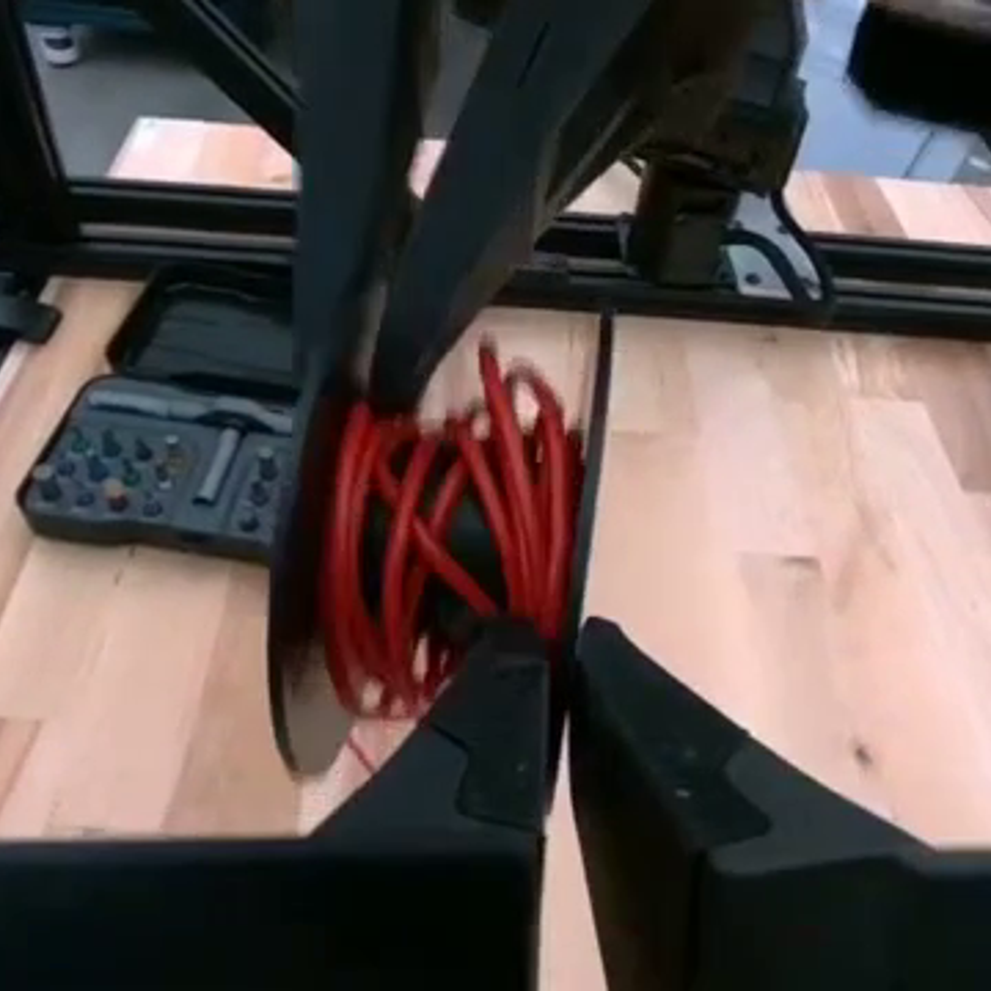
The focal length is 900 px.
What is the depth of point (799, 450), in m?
0.46
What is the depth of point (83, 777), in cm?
32.0
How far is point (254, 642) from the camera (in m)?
0.36
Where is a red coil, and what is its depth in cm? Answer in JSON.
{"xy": [518, 469], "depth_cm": 11.3}
